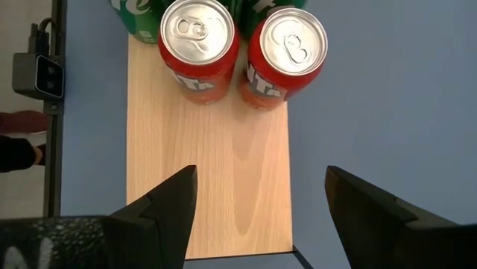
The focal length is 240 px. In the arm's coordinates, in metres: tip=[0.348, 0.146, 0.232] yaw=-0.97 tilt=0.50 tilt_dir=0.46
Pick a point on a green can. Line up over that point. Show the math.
Green can: pixel (139, 12)
Going straight down, the gripper lands at: (239, 172)
Offset right in the picture ≈ -0.097 m
Offset up in the picture ≈ 0.143 m
Picture right, in the arm's axes = (cos(yaw), sin(yaw)) = (cos(-0.97), sin(-0.97)) = (0.565, -0.825)
Picture up, in the arm's axes = (-sin(yaw), cos(yaw)) = (0.825, 0.565)
Move = offset right × picture right + offset up × picture up = -0.097 × (0.565, -0.825) + 0.143 × (0.825, 0.565) = (0.063, 0.161) m
Target = tip + move = (0.348, 0.146) + (0.063, 0.161) = (0.411, 0.307) m
Length of the move = √(0.063² + 0.161²) = 0.173 m
Lined up already (within 0.02 m)? 0.173 ≥ 0.02, so no
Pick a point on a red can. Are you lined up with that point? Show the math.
Red can: pixel (288, 41)
Going straight down, the gripper lands at: (239, 172)
Offset right in the picture ≈ 0.028 m
Offset up in the picture ≈ 0.099 m
Picture right, in the arm's axes = (cos(yaw), sin(yaw)) = (cos(-0.97), sin(-0.97)) = (0.565, -0.825)
Picture up, in the arm's axes = (-sin(yaw), cos(yaw)) = (0.825, 0.565)
Move = offset right × picture right + offset up × picture up = 0.028 × (0.565, -0.825) + 0.099 × (0.825, 0.565) = (0.097, 0.033) m
Target = tip + move = (0.348, 0.146) + (0.097, 0.033) = (0.445, 0.179) m
Length of the move = √(0.097² + 0.033²) = 0.102 m
Lined up (within 0.02 m)? 0.102 ≥ 0.02, so no
